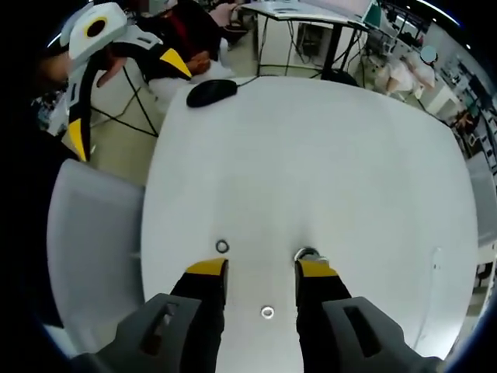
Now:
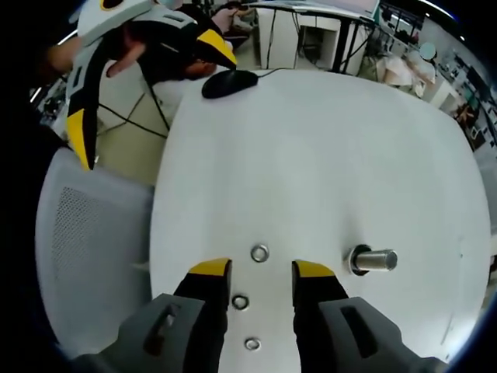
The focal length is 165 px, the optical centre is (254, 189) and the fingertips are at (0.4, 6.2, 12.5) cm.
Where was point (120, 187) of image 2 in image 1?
[116, 189]
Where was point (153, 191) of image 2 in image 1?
[144, 191]
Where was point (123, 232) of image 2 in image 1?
[118, 227]
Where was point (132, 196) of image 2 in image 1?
[125, 196]
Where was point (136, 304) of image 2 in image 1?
[127, 284]
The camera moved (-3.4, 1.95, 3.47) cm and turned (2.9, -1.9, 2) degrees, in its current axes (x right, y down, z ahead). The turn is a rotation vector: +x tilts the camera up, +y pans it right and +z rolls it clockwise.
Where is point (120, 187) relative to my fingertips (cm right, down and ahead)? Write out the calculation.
In image 1: (116, 189)
Lens distortion: too large to triangulate
Depth by eye ≈ 17.0 cm
Right of the camera ≈ -18.1 cm
Down from the camera ≈ -0.3 cm
Offset = (right, down, depth) - fingertips = (-18.1, -0.3, 17.0) - (0.4, 6.2, 12.5) = (-18.5, -6.5, 4.5) cm
Between the fingers? no
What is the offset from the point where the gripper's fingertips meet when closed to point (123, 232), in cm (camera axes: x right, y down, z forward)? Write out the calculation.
In image 1: (118, 227)
Lens distortion: too large to triangulate
Depth by eye ≈ 16.1 cm
Right of the camera ≈ -17.3 cm
Down from the camera ≈ 5.6 cm
Offset = (right, down, depth) - fingertips = (-17.3, 5.6, 16.1) - (0.4, 6.2, 12.5) = (-17.7, -0.6, 3.6) cm
Between the fingers? no
